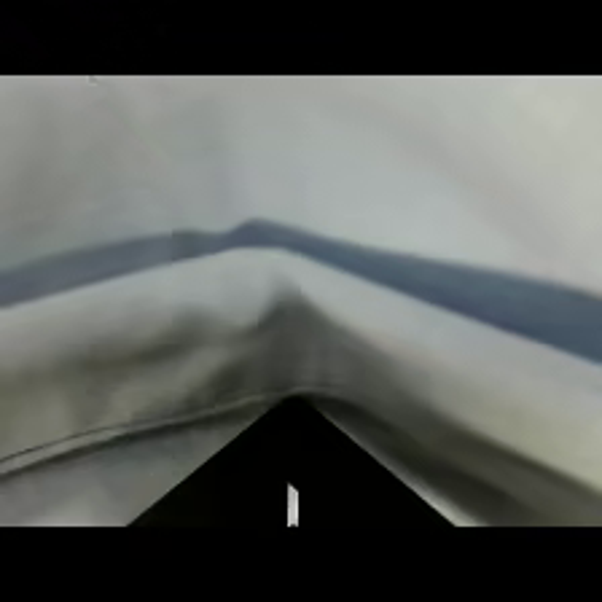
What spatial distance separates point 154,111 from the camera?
0.521 ft

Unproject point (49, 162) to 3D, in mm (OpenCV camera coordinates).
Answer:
(-54, -35, 150)

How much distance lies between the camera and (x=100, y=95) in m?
0.150

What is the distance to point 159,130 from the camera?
162 mm

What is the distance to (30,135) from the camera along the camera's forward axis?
14.5 centimetres

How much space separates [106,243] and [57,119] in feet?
0.107

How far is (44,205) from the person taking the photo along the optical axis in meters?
0.153

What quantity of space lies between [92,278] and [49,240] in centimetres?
1.5

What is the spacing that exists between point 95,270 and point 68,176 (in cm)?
2.5

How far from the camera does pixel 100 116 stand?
15.2cm

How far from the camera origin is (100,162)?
0.157m

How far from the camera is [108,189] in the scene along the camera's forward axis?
0.160 m

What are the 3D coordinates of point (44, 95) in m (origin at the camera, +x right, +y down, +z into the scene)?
(-0.053, -0.048, 0.143)

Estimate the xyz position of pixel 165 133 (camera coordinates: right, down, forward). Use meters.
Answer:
(-0.029, -0.045, 0.163)

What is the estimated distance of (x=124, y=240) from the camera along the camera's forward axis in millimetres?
168

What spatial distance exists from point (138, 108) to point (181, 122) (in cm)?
1.2
